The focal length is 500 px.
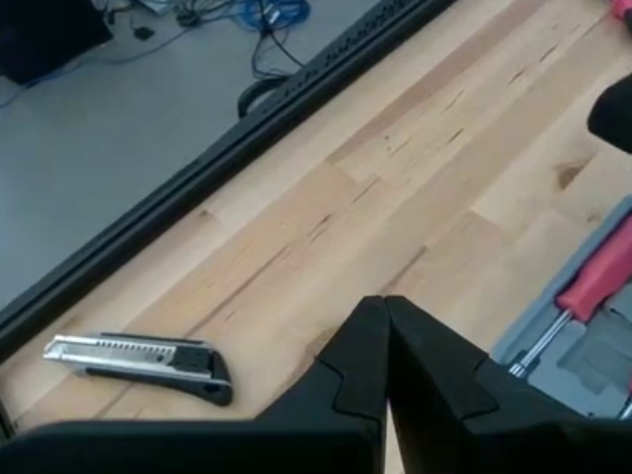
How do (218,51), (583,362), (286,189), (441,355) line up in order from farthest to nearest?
(218,51)
(286,189)
(583,362)
(441,355)

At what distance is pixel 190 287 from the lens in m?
0.40

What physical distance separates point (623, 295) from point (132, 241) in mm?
370

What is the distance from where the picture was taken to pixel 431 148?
16.57 inches

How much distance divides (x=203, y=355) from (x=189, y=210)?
15.3cm

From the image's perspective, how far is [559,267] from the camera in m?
0.33

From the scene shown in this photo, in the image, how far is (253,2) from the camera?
86.98 inches

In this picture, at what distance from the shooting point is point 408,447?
8.2cm

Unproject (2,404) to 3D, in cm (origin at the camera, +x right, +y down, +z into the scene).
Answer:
(-23.2, 12.4, 37.5)

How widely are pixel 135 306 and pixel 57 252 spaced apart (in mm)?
1430

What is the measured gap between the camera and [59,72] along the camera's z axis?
7.509 feet

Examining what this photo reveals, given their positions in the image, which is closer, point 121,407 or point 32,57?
point 121,407

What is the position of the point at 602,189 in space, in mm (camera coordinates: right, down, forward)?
(212, -35, 358)

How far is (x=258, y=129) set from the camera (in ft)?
1.51

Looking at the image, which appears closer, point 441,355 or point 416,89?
point 441,355

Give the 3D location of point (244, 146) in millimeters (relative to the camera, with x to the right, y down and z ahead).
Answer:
(-64, -81, 451)

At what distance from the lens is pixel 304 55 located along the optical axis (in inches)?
75.69

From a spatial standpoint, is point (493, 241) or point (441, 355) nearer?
point (441, 355)

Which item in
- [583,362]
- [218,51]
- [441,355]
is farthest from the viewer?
[218,51]

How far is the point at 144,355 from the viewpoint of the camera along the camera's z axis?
0.35 meters

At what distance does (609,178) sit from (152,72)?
2072 mm

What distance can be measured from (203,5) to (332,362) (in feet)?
8.39

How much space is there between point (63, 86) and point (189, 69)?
0.61 metres
